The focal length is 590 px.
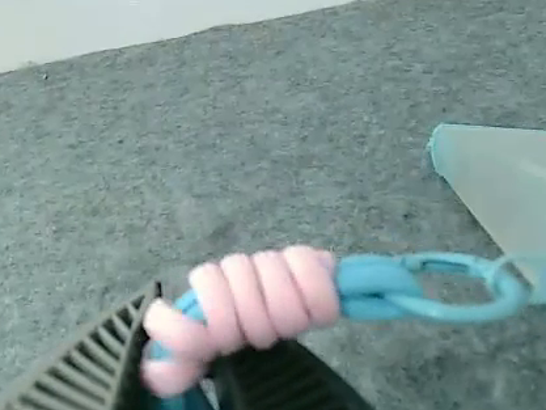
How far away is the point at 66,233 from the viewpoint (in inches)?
12.76

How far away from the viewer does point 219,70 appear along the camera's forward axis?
0.41 m

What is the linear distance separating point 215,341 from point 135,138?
0.964ft

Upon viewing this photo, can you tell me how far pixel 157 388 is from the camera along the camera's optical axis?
101 millimetres

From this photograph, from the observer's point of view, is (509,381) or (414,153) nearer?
(509,381)

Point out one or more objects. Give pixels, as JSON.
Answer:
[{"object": "blue ring", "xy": [447, 284]}]

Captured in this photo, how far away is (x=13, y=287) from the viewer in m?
0.30

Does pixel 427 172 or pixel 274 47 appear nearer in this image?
pixel 427 172

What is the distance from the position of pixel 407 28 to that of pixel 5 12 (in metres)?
0.30

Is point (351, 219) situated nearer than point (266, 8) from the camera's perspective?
Yes

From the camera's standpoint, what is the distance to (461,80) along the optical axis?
356 mm

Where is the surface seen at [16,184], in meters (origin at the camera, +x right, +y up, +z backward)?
(-0.164, 0.013, -0.365)

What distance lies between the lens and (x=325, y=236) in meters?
0.29

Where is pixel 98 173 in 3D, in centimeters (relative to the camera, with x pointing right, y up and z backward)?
(-10.7, 1.9, -35.7)

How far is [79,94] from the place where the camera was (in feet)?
1.39

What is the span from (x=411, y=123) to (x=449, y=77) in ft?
0.15

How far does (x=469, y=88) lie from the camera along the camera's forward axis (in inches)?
13.78

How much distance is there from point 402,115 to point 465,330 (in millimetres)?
140
